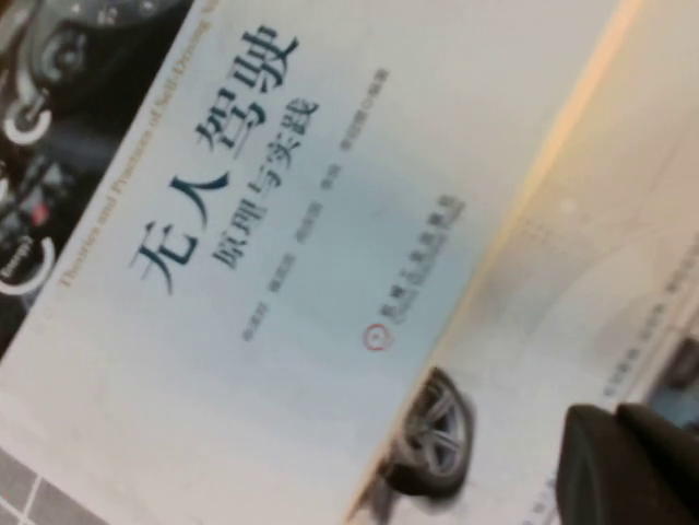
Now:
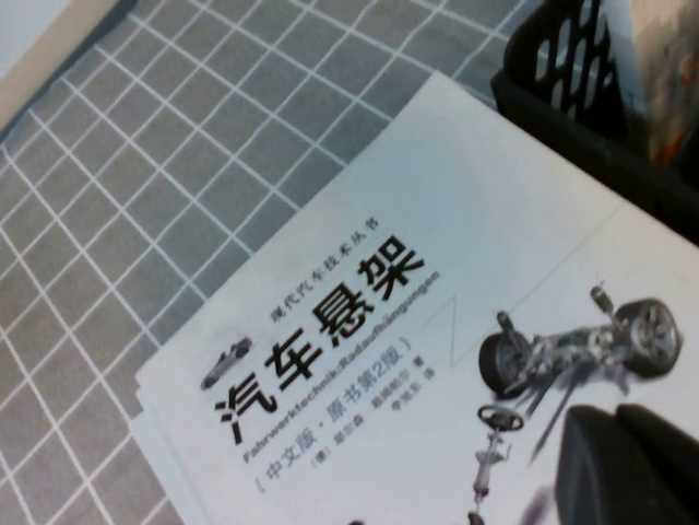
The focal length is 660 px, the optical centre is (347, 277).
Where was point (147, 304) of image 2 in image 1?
out of view
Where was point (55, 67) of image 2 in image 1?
out of view
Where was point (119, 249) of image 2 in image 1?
out of view
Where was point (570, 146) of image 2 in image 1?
out of view
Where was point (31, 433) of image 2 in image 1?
out of view
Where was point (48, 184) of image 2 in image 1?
out of view
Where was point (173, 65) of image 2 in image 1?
out of view
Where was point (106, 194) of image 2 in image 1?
out of view
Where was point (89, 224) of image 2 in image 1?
out of view
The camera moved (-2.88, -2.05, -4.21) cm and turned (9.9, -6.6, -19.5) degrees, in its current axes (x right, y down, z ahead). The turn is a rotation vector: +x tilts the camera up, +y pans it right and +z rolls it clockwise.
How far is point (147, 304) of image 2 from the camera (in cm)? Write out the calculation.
Same point in image 1: out of view, so can't triangulate
Estimated depth ≈ 40.9 cm
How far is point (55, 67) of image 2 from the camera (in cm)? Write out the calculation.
Same point in image 1: out of view, so can't triangulate
Estimated depth ≈ 56.2 cm
